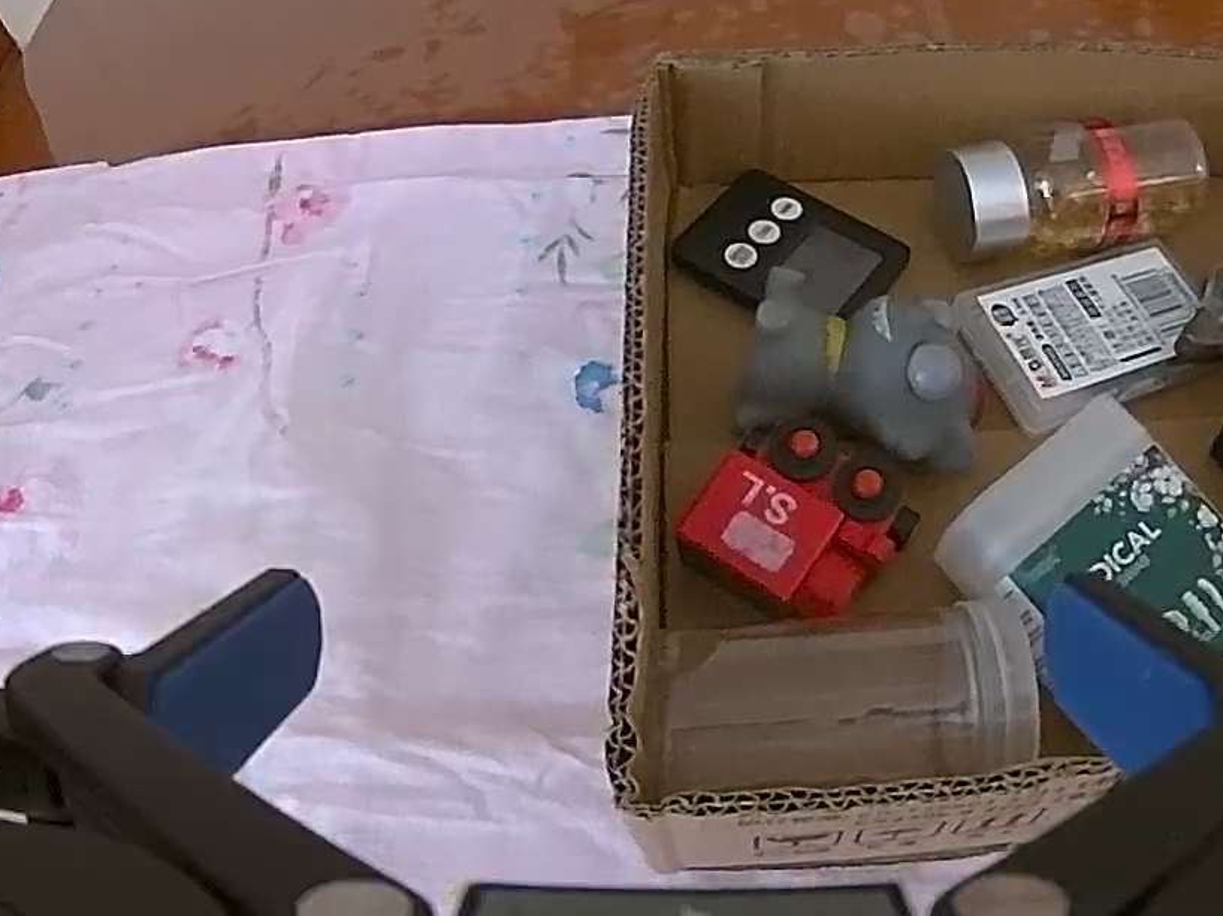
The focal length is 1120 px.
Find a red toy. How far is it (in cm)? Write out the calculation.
Position in the image: (799, 517)
Edge pixels: (718, 467), (876, 569)
Apparent size = sqrt((876 - 718)^2 + (569 - 467)^2) = 188 px
True size ≈ 5.0 cm
Distance from the camera = focal length * true size / apparent size = 1120 * 5.0 / 188 = 29.8 cm
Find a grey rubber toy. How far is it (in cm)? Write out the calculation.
Position in the image: (890, 375)
Edge pixels: (753, 347), (980, 393)
Apparent size = sqrt((980 - 753)^2 + (393 - 347)^2) = 232 px
True size ≈ 6.5 cm
Distance from the camera = focal length * true size / apparent size = 1120 * 6.5 / 232 = 31.4 cm
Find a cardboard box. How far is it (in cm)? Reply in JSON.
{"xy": [857, 126], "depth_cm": 38.4}
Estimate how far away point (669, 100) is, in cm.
36.9
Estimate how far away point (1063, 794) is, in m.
0.22
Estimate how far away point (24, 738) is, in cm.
7.9
